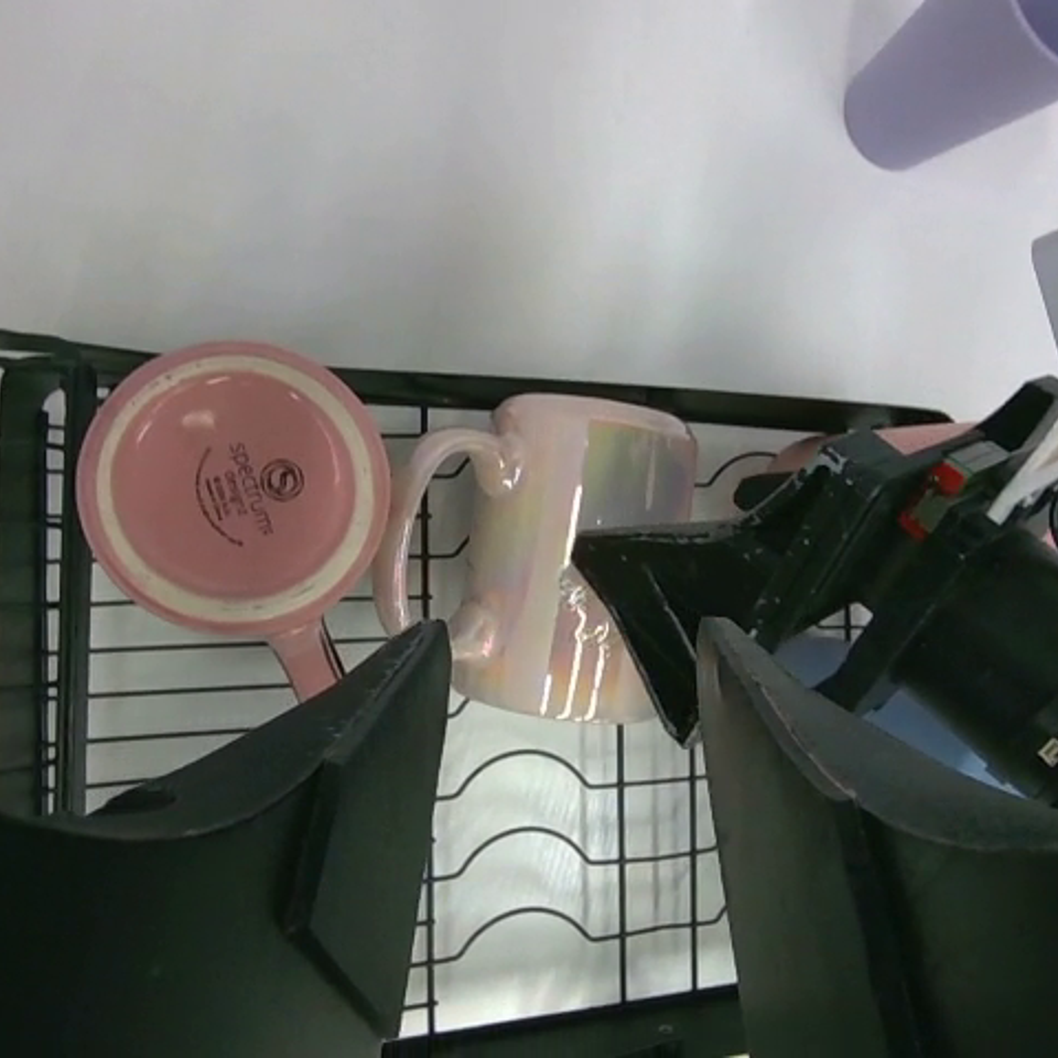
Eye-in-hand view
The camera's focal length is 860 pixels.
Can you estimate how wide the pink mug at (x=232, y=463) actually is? 3.3 in
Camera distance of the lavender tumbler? 15.8 in
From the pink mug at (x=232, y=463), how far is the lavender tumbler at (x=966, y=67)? 15.0 in
